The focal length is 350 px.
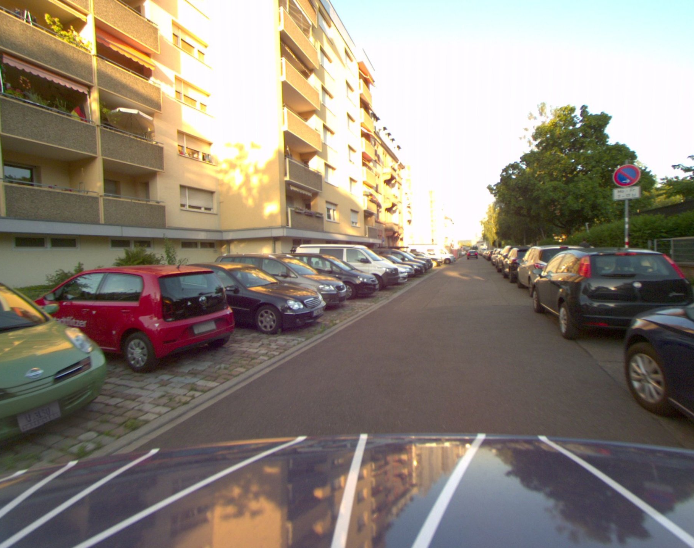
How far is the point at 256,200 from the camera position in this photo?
759 inches

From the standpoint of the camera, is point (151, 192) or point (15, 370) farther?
point (151, 192)

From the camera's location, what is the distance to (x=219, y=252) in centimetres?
2025

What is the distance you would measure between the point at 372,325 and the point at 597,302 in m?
4.63

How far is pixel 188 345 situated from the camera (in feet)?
17.4

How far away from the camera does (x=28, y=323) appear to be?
412 centimetres

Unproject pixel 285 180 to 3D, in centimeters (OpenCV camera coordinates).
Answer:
(-334, -516, 1912)

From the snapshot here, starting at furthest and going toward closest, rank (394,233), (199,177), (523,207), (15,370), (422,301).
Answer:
(394,233) > (523,207) > (199,177) > (422,301) > (15,370)

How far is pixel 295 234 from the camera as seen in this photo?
61.8 feet

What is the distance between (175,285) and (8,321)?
1.82 m

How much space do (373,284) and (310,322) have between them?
19.3 feet

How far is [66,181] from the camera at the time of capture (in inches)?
574

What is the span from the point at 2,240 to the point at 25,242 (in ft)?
2.02

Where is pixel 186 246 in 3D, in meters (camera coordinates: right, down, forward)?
(-8.35, -1.44, 18.66)

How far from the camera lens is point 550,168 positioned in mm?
27427

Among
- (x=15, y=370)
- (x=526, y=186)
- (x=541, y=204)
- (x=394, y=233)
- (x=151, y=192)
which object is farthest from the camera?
(x=394, y=233)

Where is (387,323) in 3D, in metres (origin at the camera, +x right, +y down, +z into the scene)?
(0.97, 1.17, 8.29)

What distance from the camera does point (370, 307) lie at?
11503 mm

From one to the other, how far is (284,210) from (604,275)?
16219 mm

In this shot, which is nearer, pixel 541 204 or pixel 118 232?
pixel 118 232

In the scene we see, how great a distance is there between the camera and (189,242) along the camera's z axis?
60.4 feet

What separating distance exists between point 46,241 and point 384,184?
1297 inches

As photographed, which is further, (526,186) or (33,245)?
(526,186)
